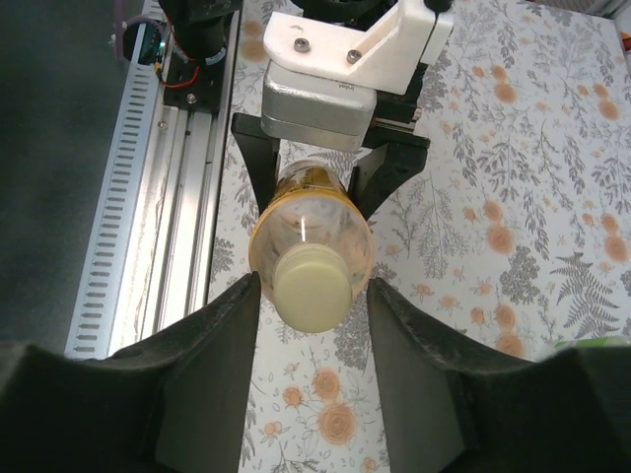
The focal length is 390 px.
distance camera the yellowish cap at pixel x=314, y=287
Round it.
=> That's 6 inches.
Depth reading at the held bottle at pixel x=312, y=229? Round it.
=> It's about 7 inches away.
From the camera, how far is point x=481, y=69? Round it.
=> The depth is 25 inches.
